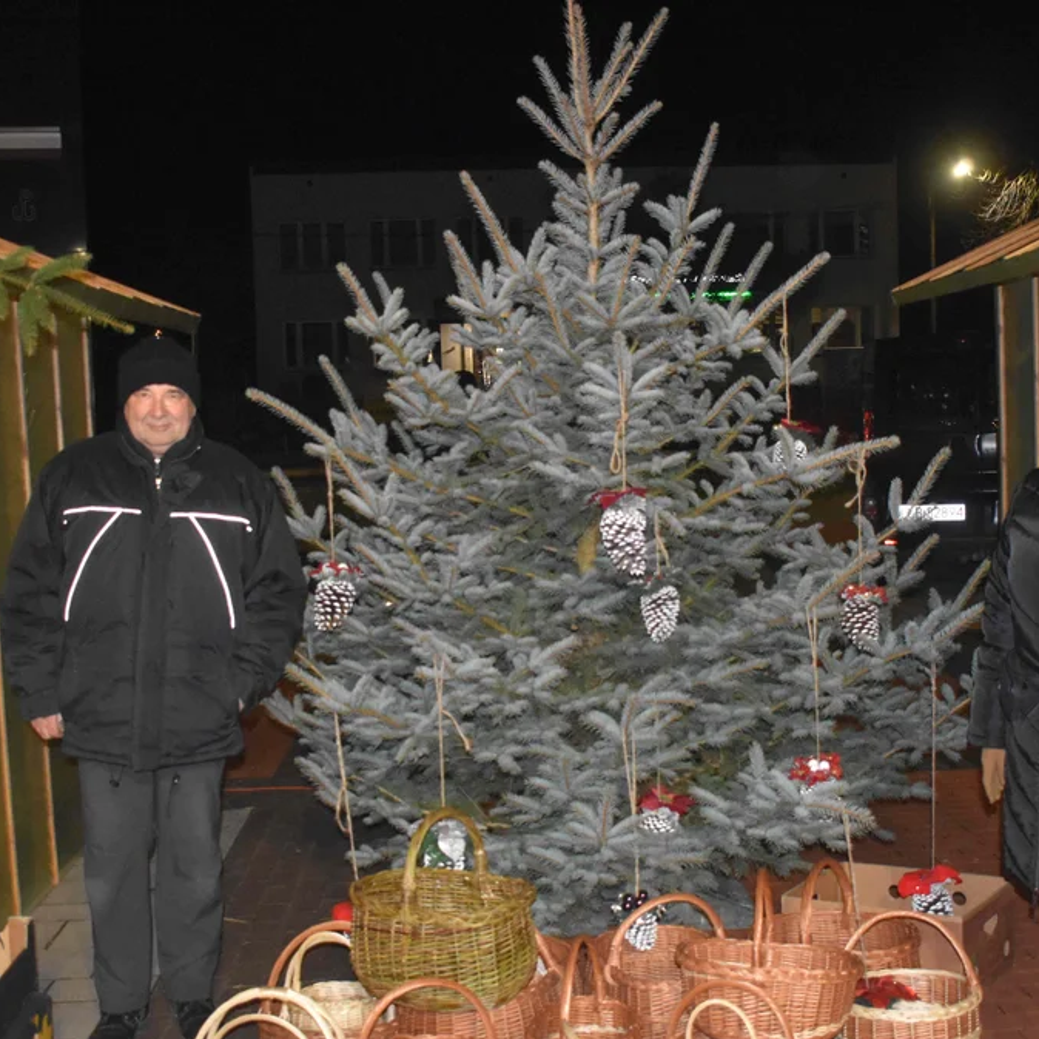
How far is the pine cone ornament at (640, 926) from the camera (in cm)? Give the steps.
Edges: (640, 889), (640, 951)
Real size ≈ 19.4 cm
Apparent size = 951 - 889 = 62 px
Focal length ≈ 1440 px
Depth = focal length * real size / apparent size = 1440 * 19.4 / 62 = 450.6 cm
